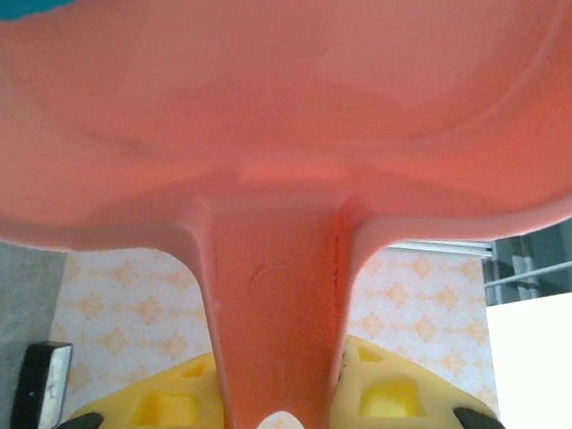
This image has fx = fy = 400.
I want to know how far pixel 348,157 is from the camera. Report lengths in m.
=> About 0.084 m
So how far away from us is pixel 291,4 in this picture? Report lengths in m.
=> About 0.079 m
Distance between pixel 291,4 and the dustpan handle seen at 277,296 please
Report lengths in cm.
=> About 5.7 cm
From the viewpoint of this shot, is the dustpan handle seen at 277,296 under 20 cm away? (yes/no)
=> Yes
